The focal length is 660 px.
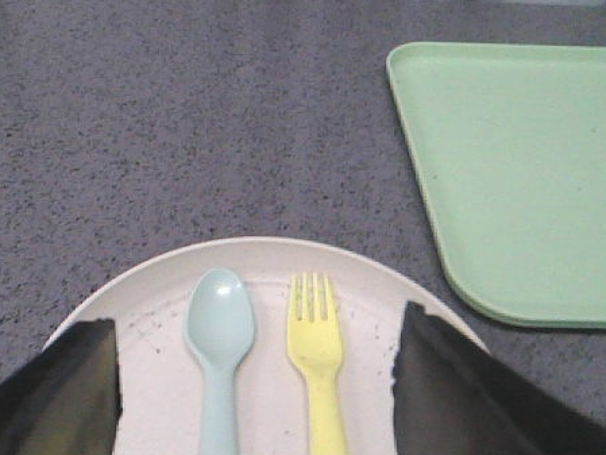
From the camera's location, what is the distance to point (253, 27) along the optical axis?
53.2 centimetres

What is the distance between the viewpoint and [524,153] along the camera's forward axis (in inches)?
17.19

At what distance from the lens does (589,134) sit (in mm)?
455

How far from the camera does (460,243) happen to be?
0.37m

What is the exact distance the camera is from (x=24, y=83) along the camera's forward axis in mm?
451

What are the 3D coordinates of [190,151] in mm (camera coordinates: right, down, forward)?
(-71, -48, 412)

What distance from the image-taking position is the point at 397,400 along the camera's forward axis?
117 millimetres

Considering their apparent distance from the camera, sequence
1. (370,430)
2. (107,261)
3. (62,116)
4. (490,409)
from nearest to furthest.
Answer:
(490,409) → (370,430) → (107,261) → (62,116)

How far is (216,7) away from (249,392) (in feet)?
1.21

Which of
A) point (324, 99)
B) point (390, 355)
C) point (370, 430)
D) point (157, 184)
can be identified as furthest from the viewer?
point (324, 99)

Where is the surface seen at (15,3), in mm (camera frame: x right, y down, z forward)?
(-237, -185, 529)

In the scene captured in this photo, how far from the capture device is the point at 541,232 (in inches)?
15.14

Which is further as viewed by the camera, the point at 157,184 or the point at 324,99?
the point at 324,99

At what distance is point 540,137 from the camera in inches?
17.75

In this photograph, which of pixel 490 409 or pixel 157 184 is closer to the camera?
pixel 490 409

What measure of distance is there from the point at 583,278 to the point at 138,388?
23.4 centimetres

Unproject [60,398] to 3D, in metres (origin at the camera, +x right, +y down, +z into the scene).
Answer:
(-0.032, 0.023, 0.086)

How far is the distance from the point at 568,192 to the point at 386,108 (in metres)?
0.13

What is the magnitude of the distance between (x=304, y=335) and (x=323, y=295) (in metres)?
0.02

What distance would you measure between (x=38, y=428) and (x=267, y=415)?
0.22 meters

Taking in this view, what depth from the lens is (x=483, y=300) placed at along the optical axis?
0.34 m

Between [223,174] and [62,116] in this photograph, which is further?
[62,116]

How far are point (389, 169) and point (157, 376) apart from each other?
0.20 meters
